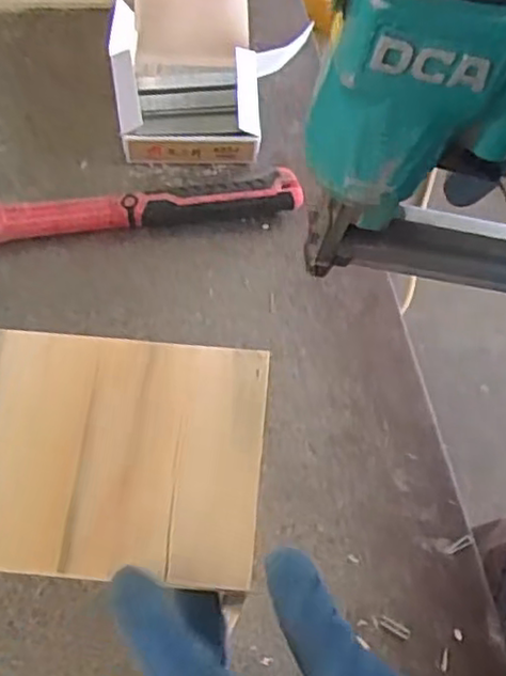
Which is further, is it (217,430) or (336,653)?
(217,430)

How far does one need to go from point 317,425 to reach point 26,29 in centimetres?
53.3

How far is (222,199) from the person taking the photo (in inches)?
24.35

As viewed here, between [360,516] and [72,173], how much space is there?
39.9 cm

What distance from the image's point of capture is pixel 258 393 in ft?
1.13

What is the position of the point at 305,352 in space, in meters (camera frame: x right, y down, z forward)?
(0.043, 0.012, 0.577)

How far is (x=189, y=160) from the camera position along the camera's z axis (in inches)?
25.85

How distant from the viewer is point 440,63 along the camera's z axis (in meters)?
0.23

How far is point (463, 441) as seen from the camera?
137.7 centimetres

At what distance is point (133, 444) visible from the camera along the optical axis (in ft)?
1.07

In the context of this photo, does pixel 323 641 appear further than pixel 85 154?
No

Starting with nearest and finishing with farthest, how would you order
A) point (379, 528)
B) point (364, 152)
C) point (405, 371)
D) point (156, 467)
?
1. point (364, 152)
2. point (156, 467)
3. point (379, 528)
4. point (405, 371)

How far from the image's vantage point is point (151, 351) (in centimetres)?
35.4

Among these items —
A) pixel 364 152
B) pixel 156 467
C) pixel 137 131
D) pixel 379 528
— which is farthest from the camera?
pixel 137 131

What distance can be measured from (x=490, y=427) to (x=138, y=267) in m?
0.98

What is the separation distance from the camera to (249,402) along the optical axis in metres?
0.34

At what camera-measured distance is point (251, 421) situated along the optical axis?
1.108ft

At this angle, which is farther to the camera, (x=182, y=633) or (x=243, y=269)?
(x=243, y=269)

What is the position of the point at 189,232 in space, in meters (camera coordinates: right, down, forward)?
(-0.056, -0.093, 0.627)

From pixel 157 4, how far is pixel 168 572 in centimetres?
63.1

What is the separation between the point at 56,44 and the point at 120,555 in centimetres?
62.0

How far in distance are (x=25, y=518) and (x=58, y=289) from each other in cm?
31.1

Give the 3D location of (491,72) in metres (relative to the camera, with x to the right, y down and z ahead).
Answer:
(0.077, -0.085, 0.230)
